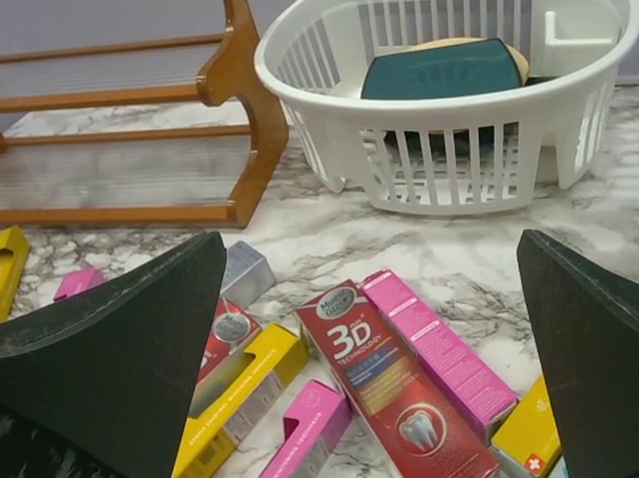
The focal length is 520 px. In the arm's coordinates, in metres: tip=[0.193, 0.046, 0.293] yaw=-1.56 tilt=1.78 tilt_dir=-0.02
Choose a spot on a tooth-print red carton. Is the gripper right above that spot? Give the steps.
Tooth-print red carton: pixel (434, 450)
Where the gripper would land: below the image
Error right in the image: about -0.003 m
Error up in the image: about 0.048 m
Image right, in the arm's axes = (cos(yaw), sin(yaw)) = (cos(-1.56), sin(-1.56)) = (0.011, -1.000)
Image up, in the arm's axes = (-sin(yaw), cos(yaw)) = (1.000, 0.011)
Move = error right * image right + error up * image up = -0.003 * (0.011, -1.000) + 0.048 * (1.000, 0.011) = (0.048, 0.004) m
New position = tip + move = (0.193, 0.046) + (0.048, 0.004) = (0.241, 0.050) m
Distance to move = sqrt(0.048^2 + 0.004^2) = 0.048 m
Lined up (within 0.02 m)? 0.048 >= 0.02, so no
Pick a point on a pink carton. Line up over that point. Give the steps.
Pink carton: pixel (484, 400)
Where the gripper would land: below the image
Error right in the image: about 0.034 m
Error up in the image: about 0.083 m
Image right, in the arm's axes = (cos(yaw), sin(yaw)) = (cos(-1.56), sin(-1.56)) = (0.011, -1.000)
Image up, in the arm's axes = (-sin(yaw), cos(yaw)) = (1.000, 0.011)
Move = error right * image right + error up * image up = 0.034 * (0.011, -1.000) + 0.083 * (1.000, 0.011) = (0.083, -0.033) m
New position = tip + move = (0.193, 0.046) + (0.083, -0.033) = (0.276, 0.013) m
Distance to move = sqrt(0.083^2 + (-0.033)^2) = 0.089 m
Lined up to begin with (within 0.02 m)? 0.089 >= 0.02, so no
